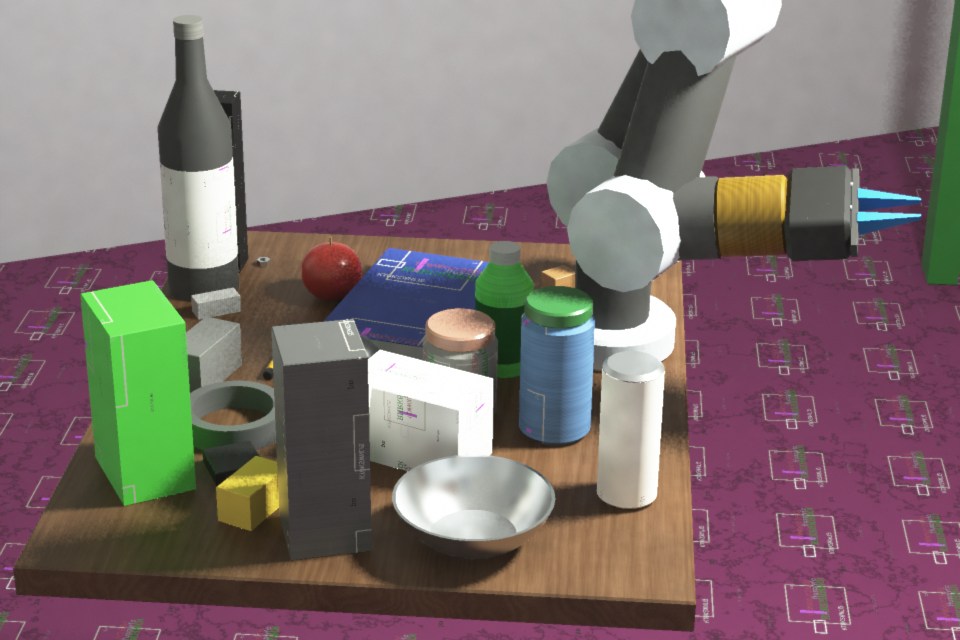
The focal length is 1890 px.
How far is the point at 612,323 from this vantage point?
6.195 ft

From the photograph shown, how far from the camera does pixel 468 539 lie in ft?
5.042

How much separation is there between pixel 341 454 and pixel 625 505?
10.52 inches

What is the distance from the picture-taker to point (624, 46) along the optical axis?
4642mm

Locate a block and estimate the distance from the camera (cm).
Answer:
(212,351), 182.7 cm

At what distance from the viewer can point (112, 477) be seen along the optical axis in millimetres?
1674

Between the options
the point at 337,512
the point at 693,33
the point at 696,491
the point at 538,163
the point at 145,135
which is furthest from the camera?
the point at 538,163

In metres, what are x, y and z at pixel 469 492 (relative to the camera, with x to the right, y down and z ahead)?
(-0.009, 0.151, 1.652)

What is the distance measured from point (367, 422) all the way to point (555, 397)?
248mm

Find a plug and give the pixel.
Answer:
[227,459]

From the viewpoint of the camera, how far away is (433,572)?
1567 millimetres

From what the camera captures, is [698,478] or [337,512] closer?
[337,512]

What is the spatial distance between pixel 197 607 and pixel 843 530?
3.694 ft

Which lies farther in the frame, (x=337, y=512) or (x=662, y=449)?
(x=662, y=449)

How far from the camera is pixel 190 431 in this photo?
165.1 centimetres

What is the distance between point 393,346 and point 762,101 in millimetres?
3144

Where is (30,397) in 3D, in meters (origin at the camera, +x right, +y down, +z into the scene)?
(-0.882, 0.152, 3.710)

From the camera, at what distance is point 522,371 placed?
5.710ft

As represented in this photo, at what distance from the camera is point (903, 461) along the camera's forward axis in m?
3.527
